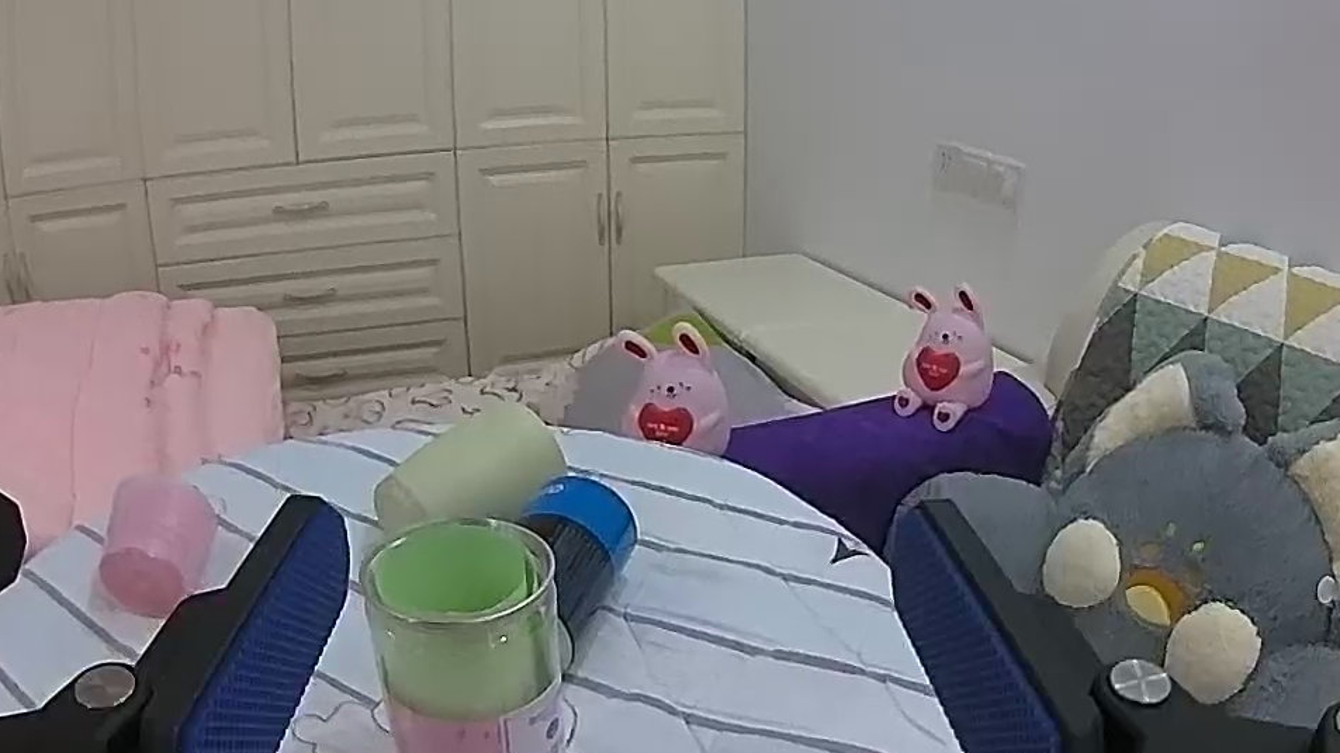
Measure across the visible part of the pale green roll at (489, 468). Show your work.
True size ~ 12.0 cm
Edge pixels: (381, 525), (555, 435)
Size in pixels = sqrt((555 - 381)**2 + (525 - 435)**2) = 196 px
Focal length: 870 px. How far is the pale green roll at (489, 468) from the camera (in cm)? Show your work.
Distance from the camera = focal length * true size / size in pixels = 870 * 12.0 / 196 = 53.3 cm
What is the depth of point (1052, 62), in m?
1.25
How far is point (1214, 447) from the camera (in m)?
0.69
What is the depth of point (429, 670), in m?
0.26
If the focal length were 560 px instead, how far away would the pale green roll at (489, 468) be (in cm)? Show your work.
Distance from the camera = focal length * true size / size in pixels = 560 * 12.0 / 196 = 34.3 cm
